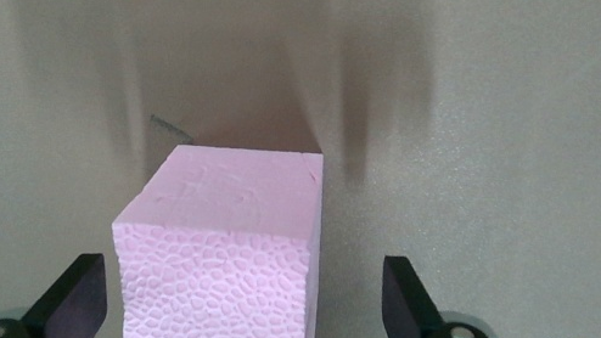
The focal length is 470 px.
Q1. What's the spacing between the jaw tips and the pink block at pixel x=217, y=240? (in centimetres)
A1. 4 centimetres

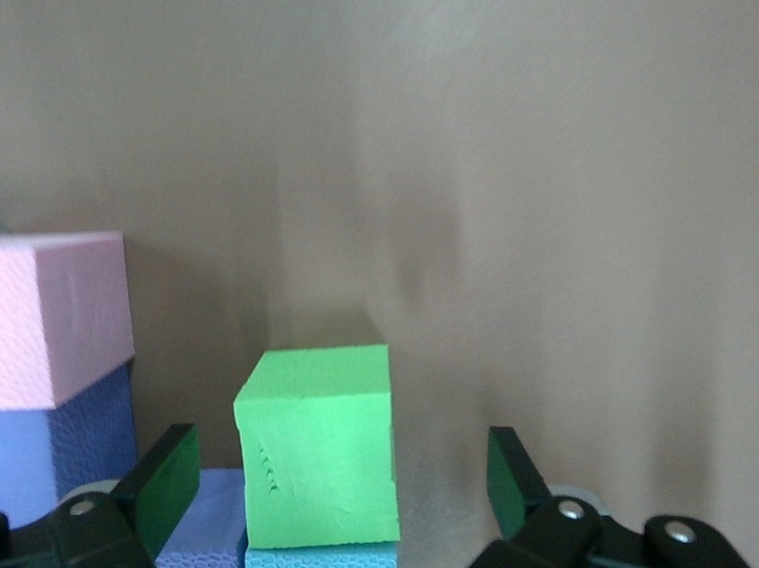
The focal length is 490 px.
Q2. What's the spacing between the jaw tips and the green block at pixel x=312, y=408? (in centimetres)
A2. 2 centimetres

